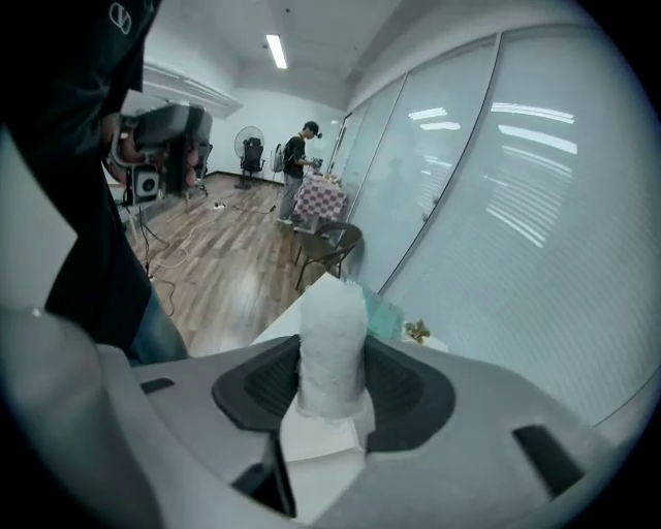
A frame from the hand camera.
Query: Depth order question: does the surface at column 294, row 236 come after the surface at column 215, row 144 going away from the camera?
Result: nope
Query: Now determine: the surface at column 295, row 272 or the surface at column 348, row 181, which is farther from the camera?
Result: surface at column 348, row 181
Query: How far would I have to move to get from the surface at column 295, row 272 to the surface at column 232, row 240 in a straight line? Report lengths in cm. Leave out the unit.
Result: 98
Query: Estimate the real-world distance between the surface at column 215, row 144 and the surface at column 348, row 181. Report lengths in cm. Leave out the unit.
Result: 467
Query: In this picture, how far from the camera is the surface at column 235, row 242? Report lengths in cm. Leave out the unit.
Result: 184
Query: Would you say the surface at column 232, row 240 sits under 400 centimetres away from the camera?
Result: yep
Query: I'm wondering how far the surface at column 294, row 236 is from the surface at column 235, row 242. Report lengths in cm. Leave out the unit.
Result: 89
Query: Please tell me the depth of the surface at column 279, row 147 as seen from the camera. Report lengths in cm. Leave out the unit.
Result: 203
